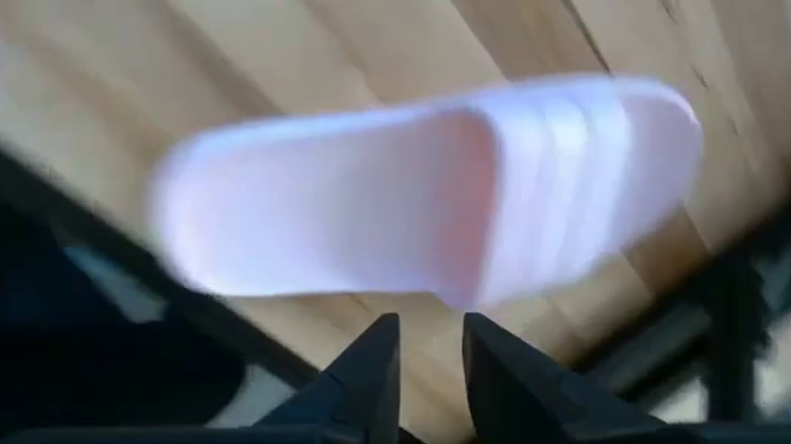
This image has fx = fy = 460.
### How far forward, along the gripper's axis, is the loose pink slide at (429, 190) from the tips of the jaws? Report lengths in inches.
4.3

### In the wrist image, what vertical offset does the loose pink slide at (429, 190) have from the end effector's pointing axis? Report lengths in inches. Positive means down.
-0.4

